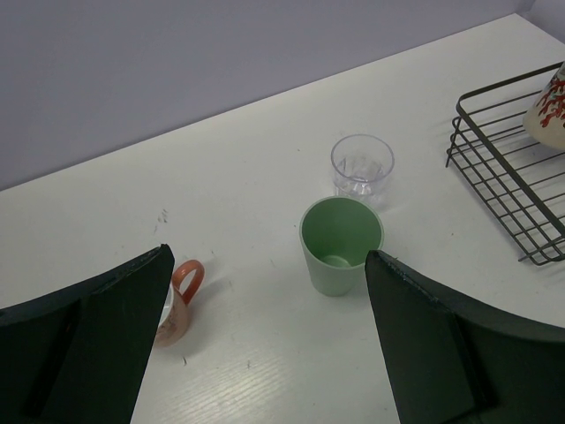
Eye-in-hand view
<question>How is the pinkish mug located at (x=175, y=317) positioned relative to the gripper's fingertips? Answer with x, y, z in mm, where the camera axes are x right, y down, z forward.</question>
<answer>(-109, 94, 224)</answer>
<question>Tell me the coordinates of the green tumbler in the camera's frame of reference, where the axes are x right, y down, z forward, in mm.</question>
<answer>(72, 16, 421)</answer>
